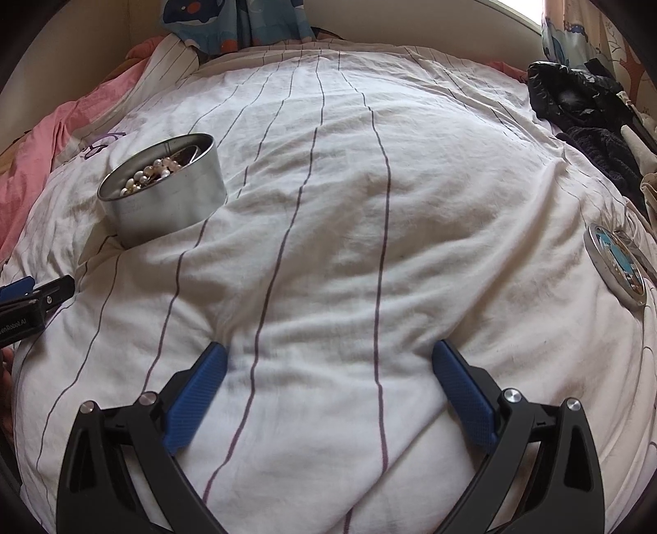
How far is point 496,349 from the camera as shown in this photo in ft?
0.314

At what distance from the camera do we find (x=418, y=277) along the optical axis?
0.125m

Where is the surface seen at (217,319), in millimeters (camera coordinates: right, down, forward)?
(-54, 21, 112)

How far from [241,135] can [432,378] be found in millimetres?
268

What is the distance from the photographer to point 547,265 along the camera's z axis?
0.390ft

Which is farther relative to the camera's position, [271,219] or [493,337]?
[271,219]

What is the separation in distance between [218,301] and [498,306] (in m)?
0.142

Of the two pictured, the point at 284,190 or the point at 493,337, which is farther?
the point at 284,190

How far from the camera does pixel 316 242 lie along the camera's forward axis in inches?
5.03

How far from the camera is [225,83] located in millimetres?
423

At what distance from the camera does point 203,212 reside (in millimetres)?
144

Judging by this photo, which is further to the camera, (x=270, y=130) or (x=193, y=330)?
(x=270, y=130)

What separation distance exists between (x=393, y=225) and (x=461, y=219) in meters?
0.046

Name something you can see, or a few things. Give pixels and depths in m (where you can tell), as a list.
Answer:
- white striped duvet (329, 206): 0.135 m
- lid (616, 265)

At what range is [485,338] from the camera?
0.100m

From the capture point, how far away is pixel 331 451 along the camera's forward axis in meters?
0.071

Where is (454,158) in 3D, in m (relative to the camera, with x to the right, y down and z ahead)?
(0.100, -0.094, 0.169)

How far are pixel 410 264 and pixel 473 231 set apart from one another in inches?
1.99
